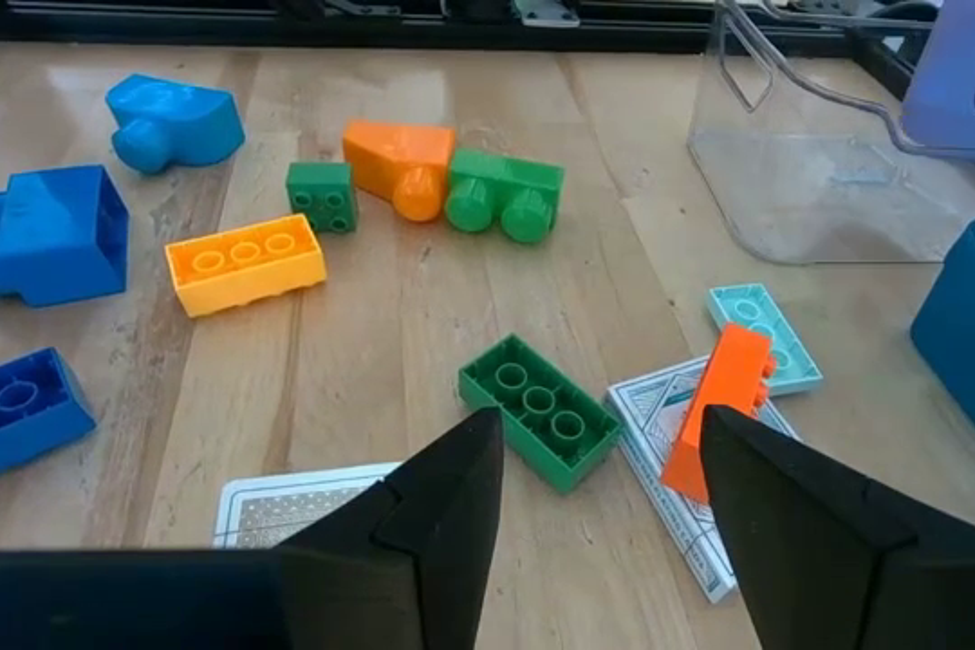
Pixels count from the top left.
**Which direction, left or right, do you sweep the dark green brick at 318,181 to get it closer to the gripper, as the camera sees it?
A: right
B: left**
A

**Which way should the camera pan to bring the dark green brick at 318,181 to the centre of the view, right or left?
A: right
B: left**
B

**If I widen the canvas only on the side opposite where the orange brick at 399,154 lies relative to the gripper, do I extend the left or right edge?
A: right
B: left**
A

